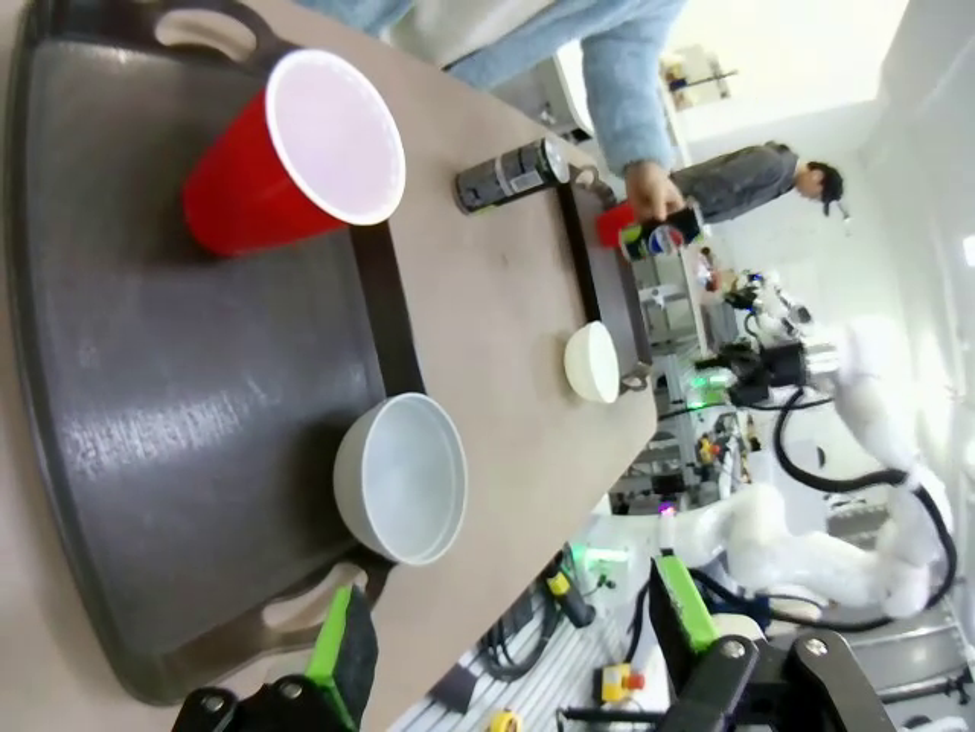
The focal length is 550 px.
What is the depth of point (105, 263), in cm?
24.1
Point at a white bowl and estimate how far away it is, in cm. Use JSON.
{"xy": [401, 465], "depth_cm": 40.1}
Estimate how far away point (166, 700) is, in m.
0.22
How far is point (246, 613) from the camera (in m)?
0.29
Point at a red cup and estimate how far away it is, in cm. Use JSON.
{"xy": [282, 156], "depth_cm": 21.8}
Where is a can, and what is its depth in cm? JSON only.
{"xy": [529, 168], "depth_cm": 51.7}
